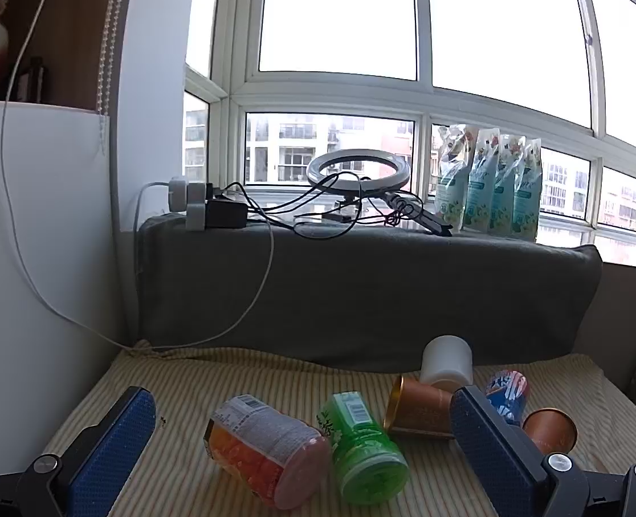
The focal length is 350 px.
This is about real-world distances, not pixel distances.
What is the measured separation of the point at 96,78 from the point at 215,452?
54.8 cm

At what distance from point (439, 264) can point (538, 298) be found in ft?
0.694

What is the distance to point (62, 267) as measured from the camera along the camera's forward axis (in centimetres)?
38.4

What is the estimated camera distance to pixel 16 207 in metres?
0.287

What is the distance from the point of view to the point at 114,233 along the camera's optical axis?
519 mm

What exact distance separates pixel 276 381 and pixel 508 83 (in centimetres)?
142.5

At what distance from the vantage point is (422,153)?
4.005ft

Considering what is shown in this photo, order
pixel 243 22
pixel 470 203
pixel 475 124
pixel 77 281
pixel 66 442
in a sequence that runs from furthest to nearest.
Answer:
pixel 475 124
pixel 243 22
pixel 470 203
pixel 77 281
pixel 66 442

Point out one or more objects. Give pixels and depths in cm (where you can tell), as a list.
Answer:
- ring light (356, 174)
- orange-labelled cup (262, 450): 24.7 cm
- copper cup (416, 413): 33.5 cm
- white cup (447, 362): 40.3 cm
- grey padded backrest (367, 290): 51.8 cm
- blue cup (507, 393): 34.2 cm

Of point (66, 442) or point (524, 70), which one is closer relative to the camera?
point (66, 442)

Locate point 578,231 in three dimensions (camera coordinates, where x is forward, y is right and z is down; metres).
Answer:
(1.288, 1.196, -0.149)

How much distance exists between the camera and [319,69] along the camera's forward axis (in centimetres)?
116.3

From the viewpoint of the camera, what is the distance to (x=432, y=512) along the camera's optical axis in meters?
0.249

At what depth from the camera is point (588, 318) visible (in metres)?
0.542

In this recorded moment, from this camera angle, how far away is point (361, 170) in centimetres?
90.3

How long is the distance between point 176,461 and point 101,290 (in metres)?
0.318

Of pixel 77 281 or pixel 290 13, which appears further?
pixel 290 13

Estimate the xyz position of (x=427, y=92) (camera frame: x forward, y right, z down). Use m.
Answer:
(1.156, 0.407, -0.619)
